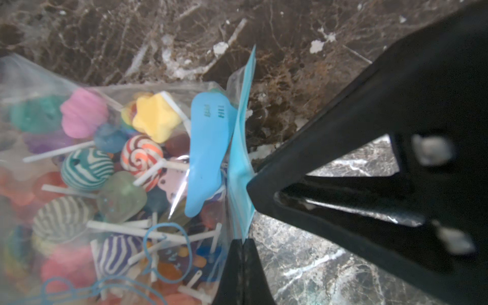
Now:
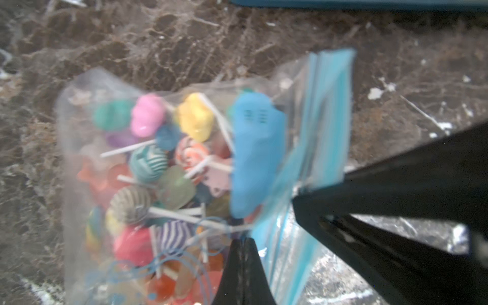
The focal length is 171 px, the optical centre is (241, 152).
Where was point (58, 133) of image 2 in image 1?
out of view
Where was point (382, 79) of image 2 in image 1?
[321, 29]
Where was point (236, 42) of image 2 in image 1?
[155, 7]
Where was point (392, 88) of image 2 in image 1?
[332, 38]
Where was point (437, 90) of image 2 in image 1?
[377, 35]
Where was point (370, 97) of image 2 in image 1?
[311, 50]
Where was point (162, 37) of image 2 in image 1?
[63, 13]
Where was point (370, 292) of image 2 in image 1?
[343, 251]
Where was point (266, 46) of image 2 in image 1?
[191, 8]
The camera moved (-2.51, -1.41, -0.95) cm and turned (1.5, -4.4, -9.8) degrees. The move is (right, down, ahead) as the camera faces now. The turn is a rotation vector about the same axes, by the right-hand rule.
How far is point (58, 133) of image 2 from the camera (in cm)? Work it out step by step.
Match in image 1: out of view, so can't triangulate
Depth ≈ 11.3 cm
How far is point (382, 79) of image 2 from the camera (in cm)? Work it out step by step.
Match in image 1: (321, 29)
Lens distortion: small, but non-square pixels can throw off triangulation
Depth ≈ 11.9 cm
